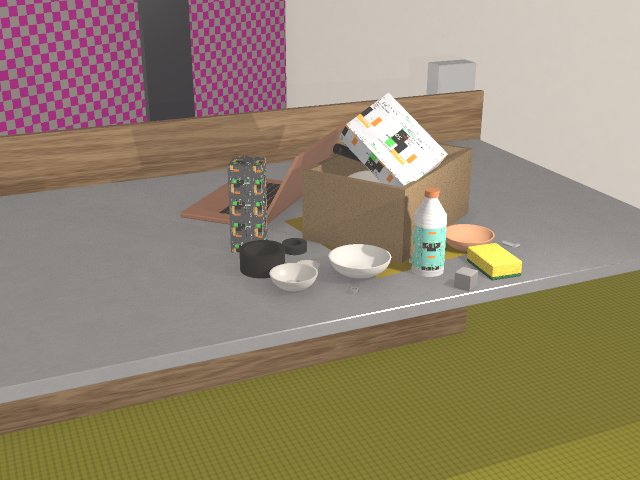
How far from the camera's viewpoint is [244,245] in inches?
69.84

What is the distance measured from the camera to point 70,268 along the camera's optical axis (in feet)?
5.83

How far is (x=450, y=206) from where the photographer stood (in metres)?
1.99

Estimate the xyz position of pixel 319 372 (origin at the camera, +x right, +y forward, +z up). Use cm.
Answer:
(-0.2, 279.0, -45.0)

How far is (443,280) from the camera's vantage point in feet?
5.66

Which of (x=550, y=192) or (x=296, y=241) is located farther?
(x=550, y=192)

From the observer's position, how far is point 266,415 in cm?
255.4

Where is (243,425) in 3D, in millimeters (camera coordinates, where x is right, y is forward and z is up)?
(-233, 2505, -566)

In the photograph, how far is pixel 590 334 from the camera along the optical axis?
304.1cm

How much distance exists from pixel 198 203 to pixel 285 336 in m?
0.71

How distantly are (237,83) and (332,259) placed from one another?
3.28 meters

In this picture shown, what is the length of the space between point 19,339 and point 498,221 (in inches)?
45.65

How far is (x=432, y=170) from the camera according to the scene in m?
1.87

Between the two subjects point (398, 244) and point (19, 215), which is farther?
point (19, 215)

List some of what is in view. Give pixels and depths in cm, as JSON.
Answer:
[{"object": "cube", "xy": [466, 278], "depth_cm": 166.9}, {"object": "bottle", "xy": [429, 236], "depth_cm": 170.5}]

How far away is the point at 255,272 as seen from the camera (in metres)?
1.73

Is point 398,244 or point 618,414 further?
point 618,414

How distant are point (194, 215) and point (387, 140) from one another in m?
0.54
